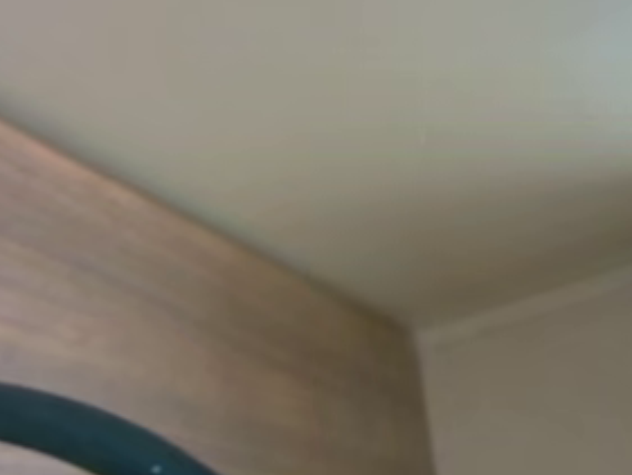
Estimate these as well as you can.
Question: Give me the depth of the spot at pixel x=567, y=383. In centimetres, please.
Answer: 93.0

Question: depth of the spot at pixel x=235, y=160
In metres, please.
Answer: 0.704

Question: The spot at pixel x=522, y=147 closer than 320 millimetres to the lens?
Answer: No

